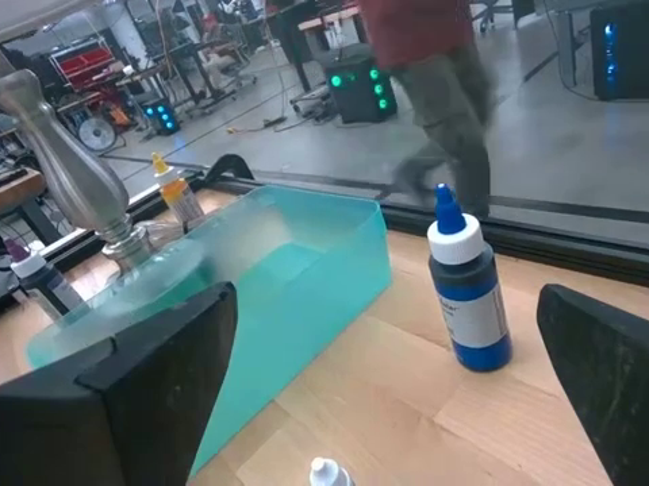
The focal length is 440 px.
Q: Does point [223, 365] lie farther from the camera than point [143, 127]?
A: no
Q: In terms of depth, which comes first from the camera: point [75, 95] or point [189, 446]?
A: point [189, 446]
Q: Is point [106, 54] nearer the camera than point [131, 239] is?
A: no
